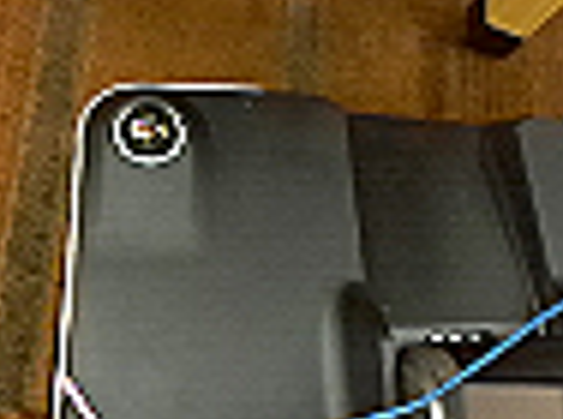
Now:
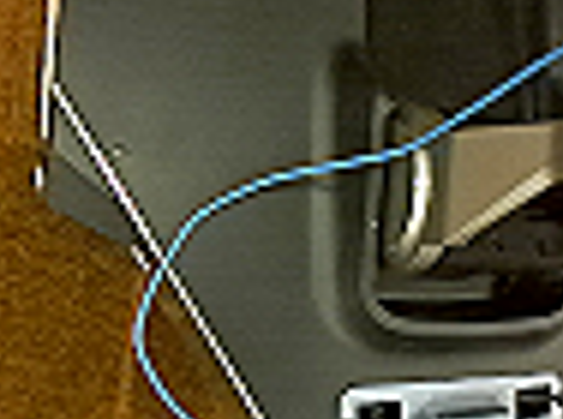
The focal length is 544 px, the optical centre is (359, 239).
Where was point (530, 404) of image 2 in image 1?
out of view
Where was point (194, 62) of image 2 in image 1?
[201, 332]
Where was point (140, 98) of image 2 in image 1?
[150, 378]
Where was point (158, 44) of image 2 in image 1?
[166, 322]
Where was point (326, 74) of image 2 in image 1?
[331, 321]
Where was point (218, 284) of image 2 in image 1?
out of view
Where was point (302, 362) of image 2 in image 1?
out of view
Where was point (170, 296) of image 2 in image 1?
out of view
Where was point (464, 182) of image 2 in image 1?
out of view
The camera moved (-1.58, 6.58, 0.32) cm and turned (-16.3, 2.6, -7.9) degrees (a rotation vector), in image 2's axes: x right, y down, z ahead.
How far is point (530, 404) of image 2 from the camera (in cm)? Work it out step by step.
Match in image 1: out of view, so can't triangulate
Depth by eye ≈ 50.6 cm
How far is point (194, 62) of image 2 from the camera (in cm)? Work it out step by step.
Match in image 1: (201, 332)
Lens distortion: small
Corrected for the turn = (201, 332) rotated by (16.3, -2.6, 7.9) degrees = (173, 152)
Shift in y = 152 − 62 = 90 px
Pixels from centre = 152 − 239 = -87 px
Depth = (focal length × move down − pixels from centre × move ahead) / shift = (544 × 6.58 − (-87) × 0.32) / 90 = (3579.52 − (-27.84)) / 90 = 3607.36 / 90 = 40.1 cm
